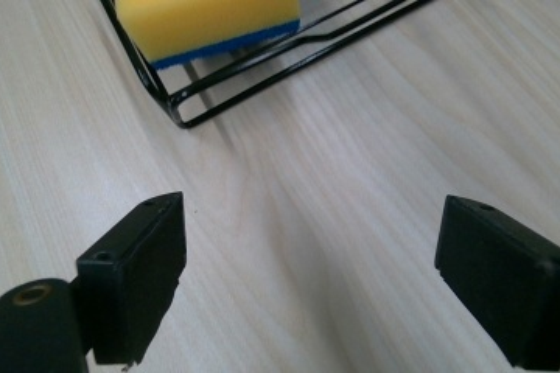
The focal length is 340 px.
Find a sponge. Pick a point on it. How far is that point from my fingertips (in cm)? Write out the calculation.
Where the fingertips would meet: at (304, 206), depth ~ 11.2 cm
Sponge: at (181, 30), depth ~ 13.1 cm
Forward = object depth - fingertip depth = 13.1 - 11.2 = 1.9 cm
Right of the fingertips ~ -4.6 cm
Down from the fingertips ~ -6.7 cm
Distance = sqrt(forward**2 + right**2 + down**2) = sqrt(1.9**2 + (-4.6)**2 + (-6.7)**2) = 8.3 cm
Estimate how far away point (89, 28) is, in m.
0.207
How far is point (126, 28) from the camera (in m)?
0.127
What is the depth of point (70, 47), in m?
0.205
